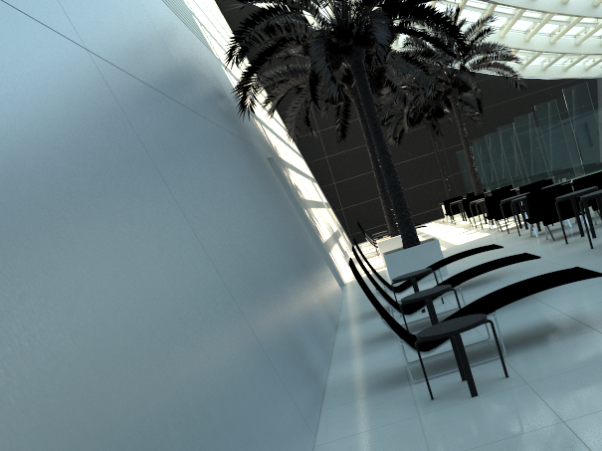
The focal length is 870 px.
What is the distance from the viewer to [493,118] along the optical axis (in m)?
39.9

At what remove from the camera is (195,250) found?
6.16 meters

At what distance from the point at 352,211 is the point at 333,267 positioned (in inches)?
821

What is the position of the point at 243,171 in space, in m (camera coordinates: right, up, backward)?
(-0.78, 0.72, -12.09)

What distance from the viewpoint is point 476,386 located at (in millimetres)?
6503

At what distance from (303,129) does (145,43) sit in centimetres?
3080

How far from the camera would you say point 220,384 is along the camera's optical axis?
15.6 ft

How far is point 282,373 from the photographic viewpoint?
6635 mm

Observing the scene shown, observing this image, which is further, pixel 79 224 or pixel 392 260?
pixel 392 260

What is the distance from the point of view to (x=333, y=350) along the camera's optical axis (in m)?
10.5

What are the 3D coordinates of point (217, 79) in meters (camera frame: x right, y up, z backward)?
(-1.54, 2.69, -16.78)

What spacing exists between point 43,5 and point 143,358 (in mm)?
3083

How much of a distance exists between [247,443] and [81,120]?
2.08 meters

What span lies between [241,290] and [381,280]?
571 centimetres

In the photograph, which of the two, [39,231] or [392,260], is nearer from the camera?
[39,231]

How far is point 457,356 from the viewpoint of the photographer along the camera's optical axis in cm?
681

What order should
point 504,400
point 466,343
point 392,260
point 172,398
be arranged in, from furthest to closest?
point 392,260
point 466,343
point 504,400
point 172,398

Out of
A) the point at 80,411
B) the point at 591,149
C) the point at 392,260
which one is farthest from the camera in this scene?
the point at 591,149

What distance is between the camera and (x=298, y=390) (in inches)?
270

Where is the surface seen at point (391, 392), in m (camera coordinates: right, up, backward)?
(0.76, -1.41, -7.21)

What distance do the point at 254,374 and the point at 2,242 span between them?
283cm

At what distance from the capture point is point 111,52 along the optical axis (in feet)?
24.4

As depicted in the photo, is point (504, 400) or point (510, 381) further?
point (510, 381)
